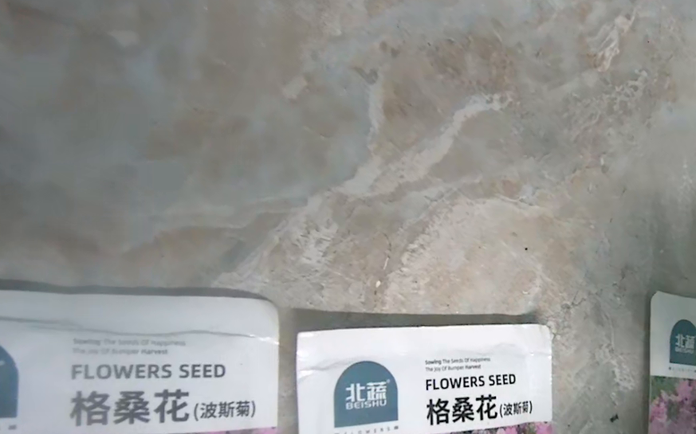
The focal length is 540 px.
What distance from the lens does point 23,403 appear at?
189 mm

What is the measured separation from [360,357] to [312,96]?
3.83 inches

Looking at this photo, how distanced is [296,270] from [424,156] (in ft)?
0.23

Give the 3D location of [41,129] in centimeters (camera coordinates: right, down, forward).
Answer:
(-9.1, -2.2, 21.0)

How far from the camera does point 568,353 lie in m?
0.24

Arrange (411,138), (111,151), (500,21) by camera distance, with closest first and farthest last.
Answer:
1. (111,151)
2. (411,138)
3. (500,21)

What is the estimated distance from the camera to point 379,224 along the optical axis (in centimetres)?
22.8

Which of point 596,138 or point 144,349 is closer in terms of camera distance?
point 144,349

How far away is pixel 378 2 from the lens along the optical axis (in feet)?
0.81

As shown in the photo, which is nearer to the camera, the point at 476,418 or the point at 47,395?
the point at 47,395

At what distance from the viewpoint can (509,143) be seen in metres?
0.25

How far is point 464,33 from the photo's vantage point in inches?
10.00

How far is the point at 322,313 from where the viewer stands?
216 mm

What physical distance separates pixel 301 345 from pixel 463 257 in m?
0.08

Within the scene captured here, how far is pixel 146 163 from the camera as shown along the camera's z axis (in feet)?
0.70

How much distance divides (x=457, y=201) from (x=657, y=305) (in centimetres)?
12.1

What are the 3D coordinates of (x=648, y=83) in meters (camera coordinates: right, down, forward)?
(0.163, -0.071, 0.278)

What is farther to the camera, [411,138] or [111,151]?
[411,138]

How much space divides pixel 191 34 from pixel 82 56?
0.03m

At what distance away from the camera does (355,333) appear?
215 mm

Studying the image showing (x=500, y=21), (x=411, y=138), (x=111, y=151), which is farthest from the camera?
(x=500, y=21)

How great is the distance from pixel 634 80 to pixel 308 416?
9.07 inches

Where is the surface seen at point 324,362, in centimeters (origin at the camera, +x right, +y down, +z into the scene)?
(-0.8, 5.3, 21.0)
